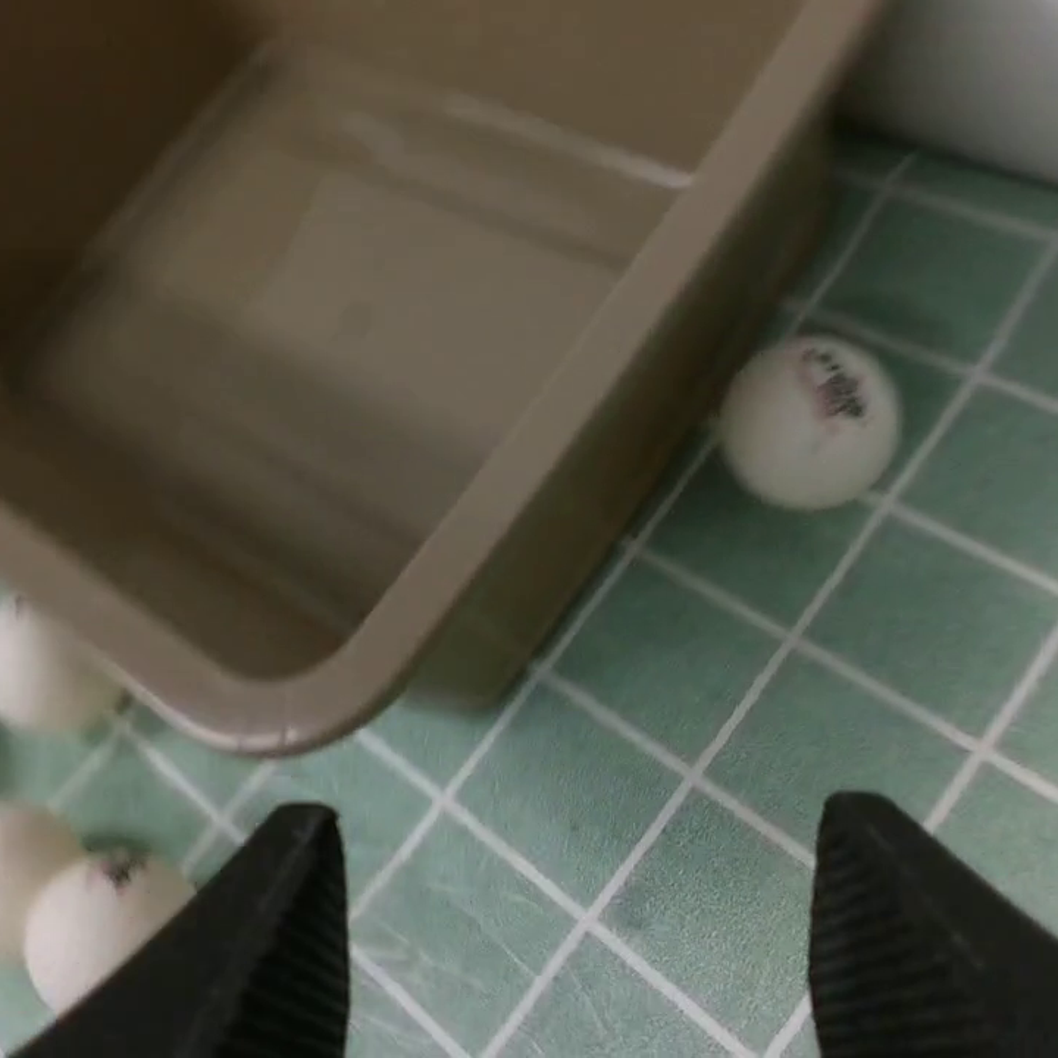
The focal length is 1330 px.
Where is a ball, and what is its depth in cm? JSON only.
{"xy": [813, 406], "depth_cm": 28.7}
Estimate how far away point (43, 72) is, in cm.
42.1
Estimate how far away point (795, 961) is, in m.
0.268
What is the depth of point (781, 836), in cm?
28.0
